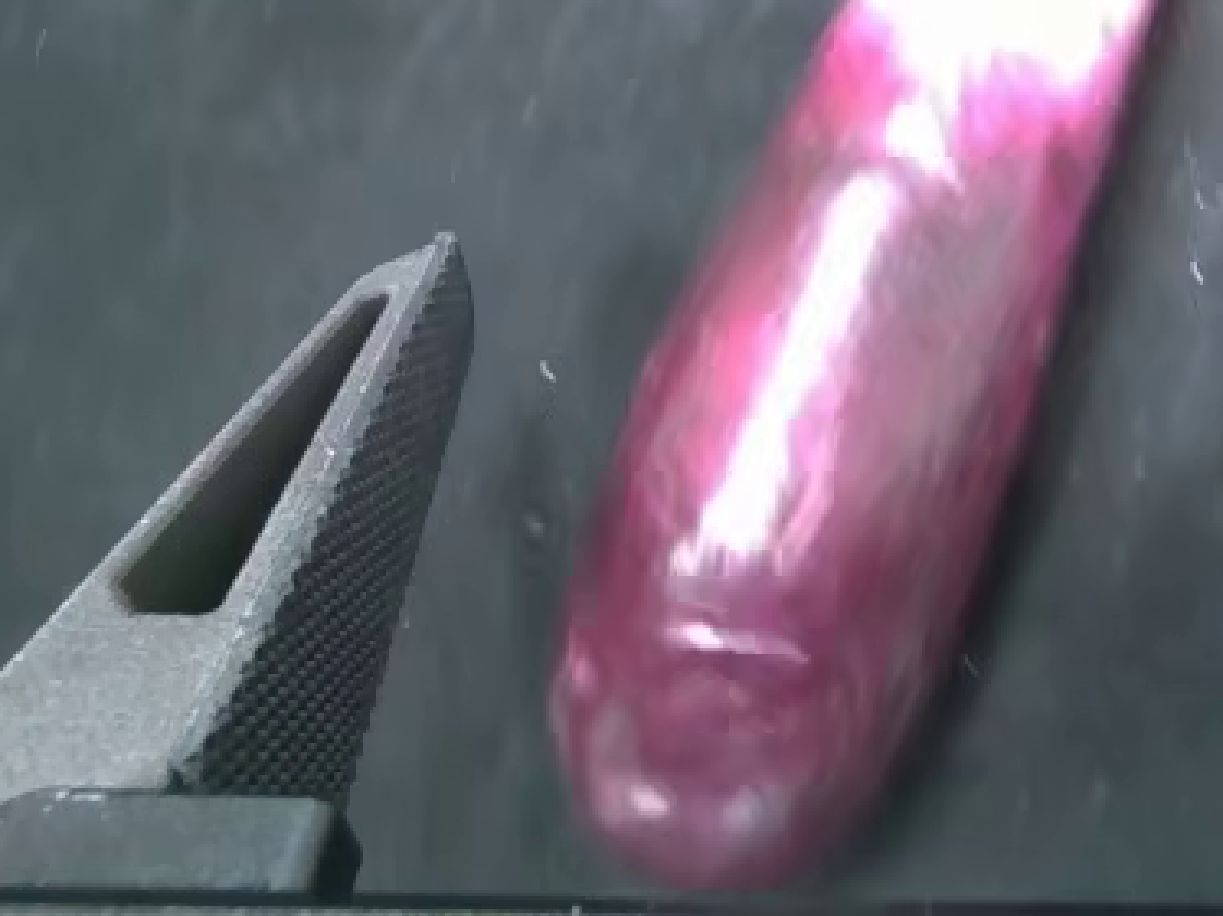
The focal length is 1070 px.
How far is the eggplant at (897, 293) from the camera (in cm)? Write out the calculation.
Real span: about 3.8 cm
Opposite edges: (724, 236), (1050, 344)
Apparent span = sqrt((1050 - 724)^2 + (344 - 236)^2) = 343 px
Depth = focal length * real span / apparent span = 1070 * 3.8 / 343 = 11.9 cm
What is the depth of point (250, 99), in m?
0.158
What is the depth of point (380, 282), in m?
0.115
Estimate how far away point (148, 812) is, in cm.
6.4
